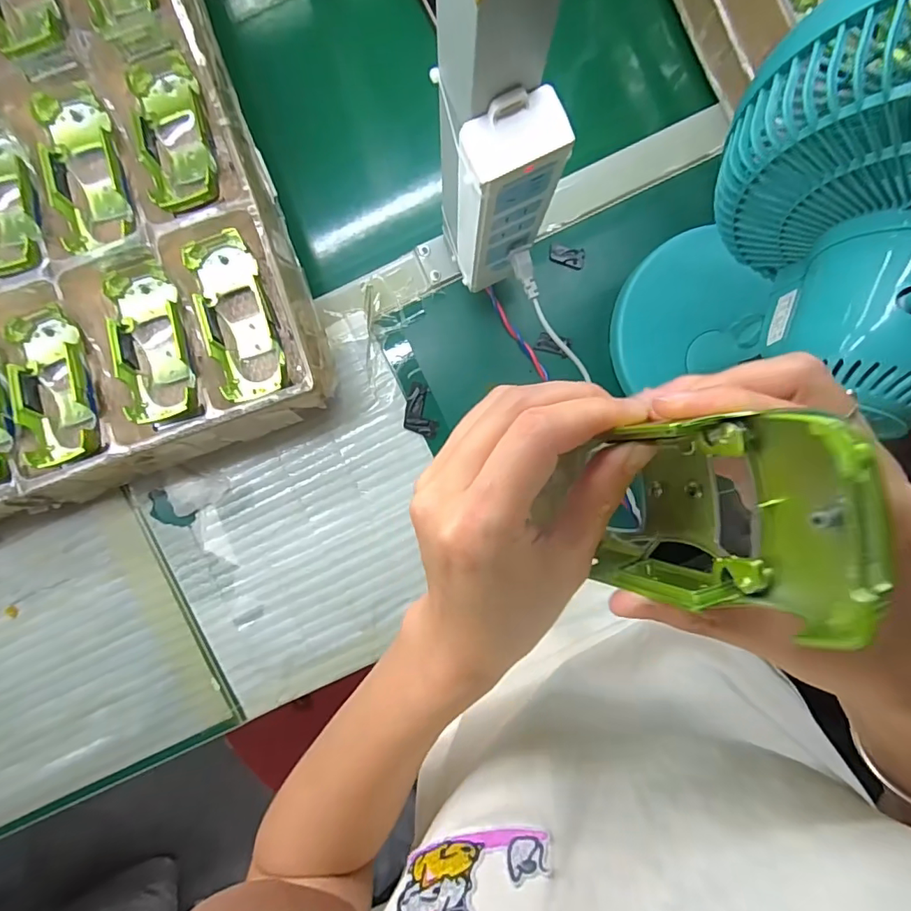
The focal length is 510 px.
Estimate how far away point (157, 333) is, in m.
0.40
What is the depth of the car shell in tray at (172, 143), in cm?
41.6
